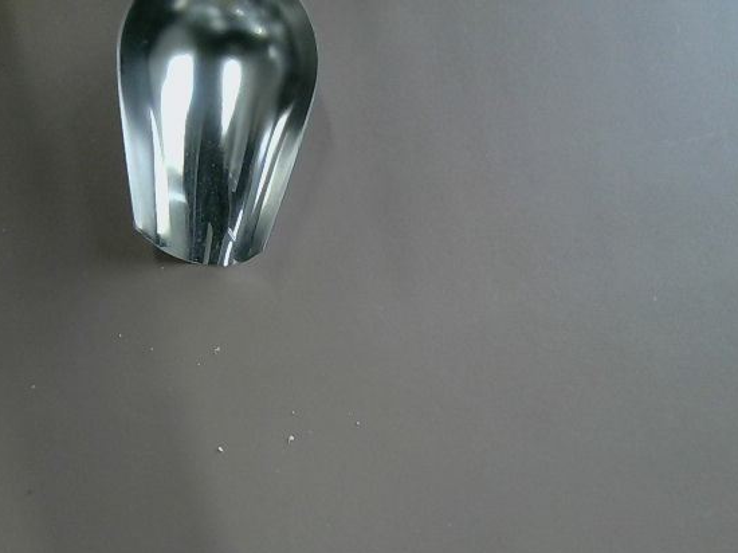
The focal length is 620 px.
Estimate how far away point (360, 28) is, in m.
0.336
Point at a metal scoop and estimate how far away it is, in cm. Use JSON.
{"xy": [218, 74], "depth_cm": 31.0}
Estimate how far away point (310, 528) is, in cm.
34.4
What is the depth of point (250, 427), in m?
0.341
